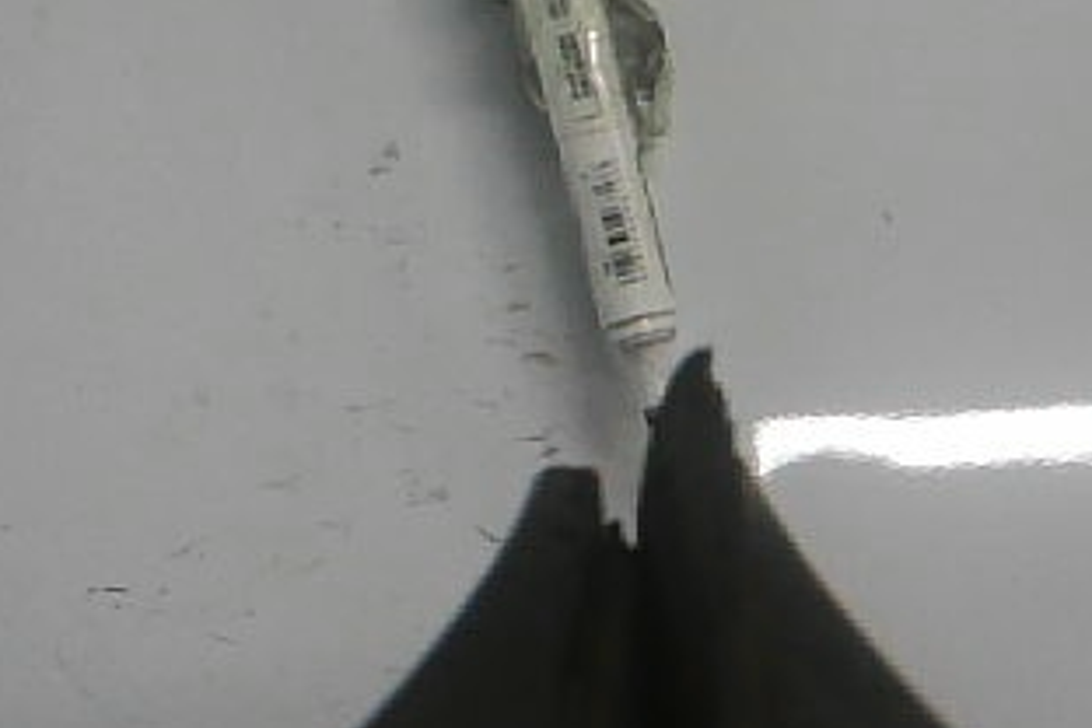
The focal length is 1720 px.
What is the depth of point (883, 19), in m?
0.356
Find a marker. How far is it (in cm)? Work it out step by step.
Pixel: (589, 36)
Edge pixels: (532, 98), (662, 68)
Span in the image = sqrt((662 - 532)**2 + (98 - 68)**2) = 133 px
Physical span ~ 2.7 cm
Depth = focal length * physical span / span in the image = 1720 * 2.7 / 133 = 34.9 cm
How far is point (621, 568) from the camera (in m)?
0.115
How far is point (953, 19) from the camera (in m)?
0.356
